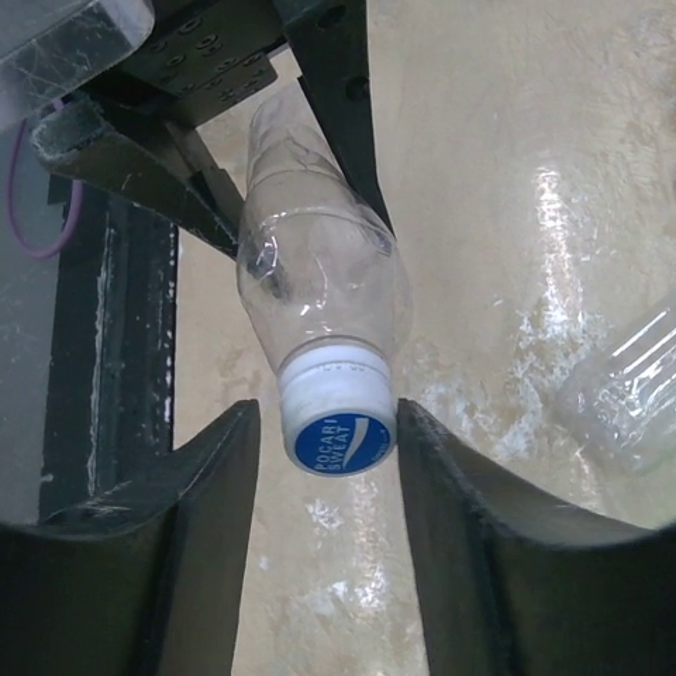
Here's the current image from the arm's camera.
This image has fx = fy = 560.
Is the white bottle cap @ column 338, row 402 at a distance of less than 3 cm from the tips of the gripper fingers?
yes

